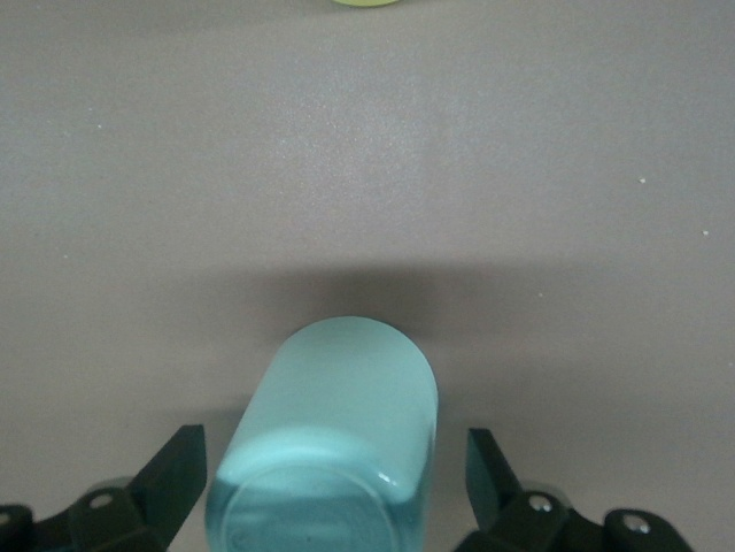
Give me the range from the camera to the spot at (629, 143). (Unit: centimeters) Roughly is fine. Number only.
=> 17
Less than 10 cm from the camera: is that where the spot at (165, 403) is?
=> No
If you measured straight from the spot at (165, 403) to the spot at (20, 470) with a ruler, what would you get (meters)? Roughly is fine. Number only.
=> 0.08
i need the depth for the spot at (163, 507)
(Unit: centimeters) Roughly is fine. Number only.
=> 12
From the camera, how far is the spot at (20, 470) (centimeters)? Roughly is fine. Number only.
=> 20
